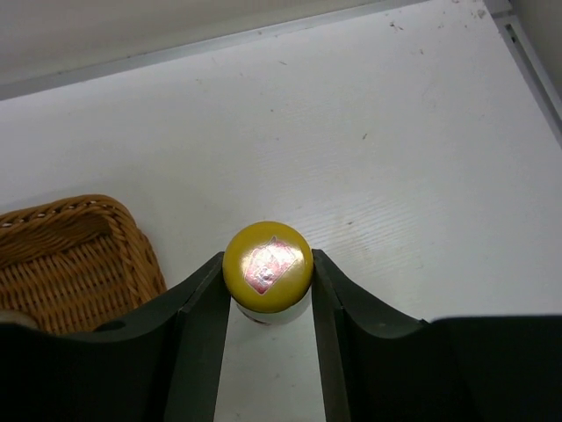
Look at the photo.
Verify: the yellow-capped bottle at (x=268, y=275) has smaller depth from the camera than pixel (x=88, y=265). Reply YES or NO.
YES
Tell me how far into the scene pixel (x=235, y=134) sits, measured from the camera.
approx. 34.2 cm
If you measured straight from the wicker tray at (x=80, y=265) to the yellow-capped bottle at (x=268, y=275) with a ruler, what would you get?
approx. 24.6 cm
farther from camera: the wicker tray at (x=80, y=265) or the table at (x=395, y=132)?
the table
how far is it pixel (x=88, y=265) to pixel (x=32, y=268)
approx. 5.0 cm
How far does pixel (x=38, y=127) lie from the point of view of this shot?
approx. 34.2 cm
